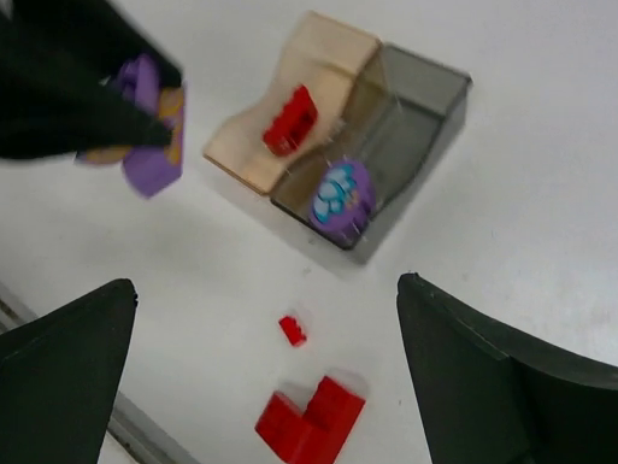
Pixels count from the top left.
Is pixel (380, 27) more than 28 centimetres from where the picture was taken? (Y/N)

Y

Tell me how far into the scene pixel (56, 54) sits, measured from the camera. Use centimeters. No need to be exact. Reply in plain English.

Along the camera's viewing axis, pixel (56, 54) is 18 centimetres out.

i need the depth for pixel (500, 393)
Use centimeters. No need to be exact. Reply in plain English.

Relative to the camera, pixel (500, 393) sits at a depth of 8 centimetres.

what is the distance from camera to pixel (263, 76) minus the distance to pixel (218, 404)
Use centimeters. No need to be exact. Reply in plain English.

The depth of pixel (263, 76) exceeds that of pixel (218, 404) by 9 centimetres.

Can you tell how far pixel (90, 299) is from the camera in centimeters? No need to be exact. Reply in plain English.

The distance between the lens and pixel (90, 299) is 12 centimetres.

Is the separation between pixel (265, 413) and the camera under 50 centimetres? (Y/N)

Y

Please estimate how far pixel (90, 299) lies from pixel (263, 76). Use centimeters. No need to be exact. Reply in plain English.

In the real scene, pixel (90, 299) and pixel (263, 76) are separated by 41 centimetres, point to point.

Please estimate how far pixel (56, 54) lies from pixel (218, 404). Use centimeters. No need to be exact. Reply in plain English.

Pixel (218, 404) lies at a distance from pixel (56, 54) of about 31 centimetres.

